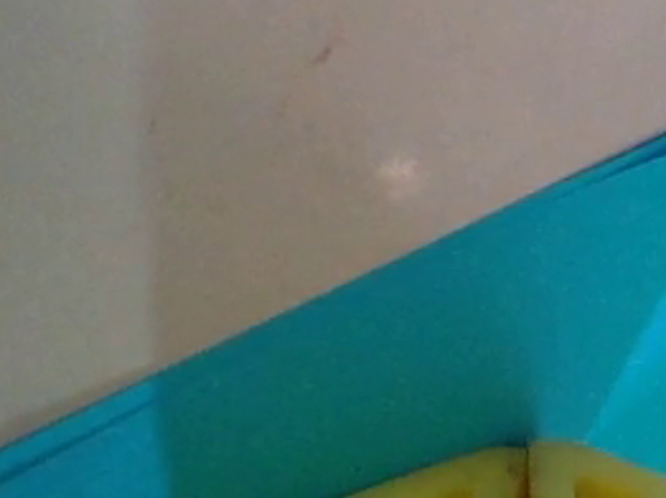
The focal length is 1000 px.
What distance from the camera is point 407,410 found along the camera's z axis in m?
0.083

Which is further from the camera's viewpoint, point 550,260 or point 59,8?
point 550,260

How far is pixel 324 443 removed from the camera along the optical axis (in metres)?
0.080

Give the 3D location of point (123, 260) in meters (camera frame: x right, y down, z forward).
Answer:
(-0.012, 0.001, 0.064)

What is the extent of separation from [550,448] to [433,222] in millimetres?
26

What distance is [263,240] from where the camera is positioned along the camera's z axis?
0.068 m

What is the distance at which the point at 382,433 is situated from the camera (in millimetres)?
83

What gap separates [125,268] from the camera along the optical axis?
2.53 inches

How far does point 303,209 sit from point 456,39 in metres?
0.016

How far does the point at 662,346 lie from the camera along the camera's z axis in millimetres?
97

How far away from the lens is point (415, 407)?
84mm

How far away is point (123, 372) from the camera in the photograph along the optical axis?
68mm

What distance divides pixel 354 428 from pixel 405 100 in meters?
0.027

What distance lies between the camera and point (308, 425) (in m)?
0.079

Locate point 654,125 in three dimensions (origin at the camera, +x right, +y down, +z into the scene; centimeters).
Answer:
(2.8, -1.0, 8.3)

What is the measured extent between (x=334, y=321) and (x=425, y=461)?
19 millimetres

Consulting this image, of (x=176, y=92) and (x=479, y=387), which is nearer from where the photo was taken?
(x=176, y=92)

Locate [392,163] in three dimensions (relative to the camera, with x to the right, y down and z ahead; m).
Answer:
(0.004, -0.006, 0.071)

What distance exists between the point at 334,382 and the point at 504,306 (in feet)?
0.051
